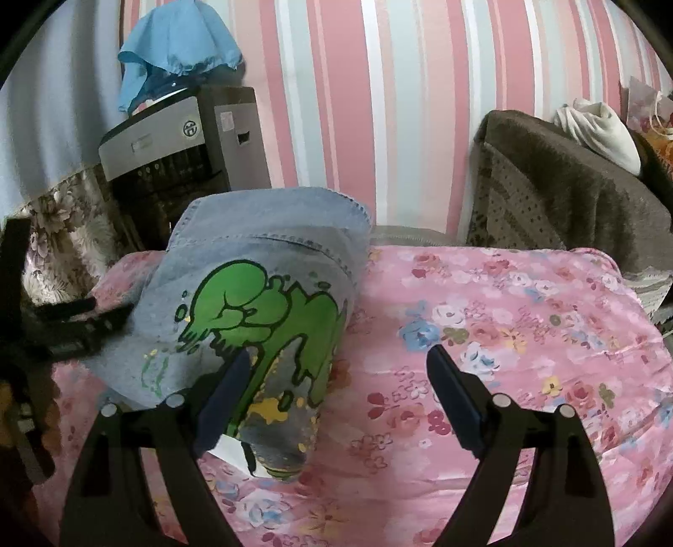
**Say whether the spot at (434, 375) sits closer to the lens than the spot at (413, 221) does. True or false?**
True

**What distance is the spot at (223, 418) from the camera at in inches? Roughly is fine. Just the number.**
3

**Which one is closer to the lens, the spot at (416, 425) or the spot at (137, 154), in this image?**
spot at (416, 425)

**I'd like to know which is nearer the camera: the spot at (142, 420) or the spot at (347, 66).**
spot at (142, 420)

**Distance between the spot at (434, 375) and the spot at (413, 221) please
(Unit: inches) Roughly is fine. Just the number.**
30

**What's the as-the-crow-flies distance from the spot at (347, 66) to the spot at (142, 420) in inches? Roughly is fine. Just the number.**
31

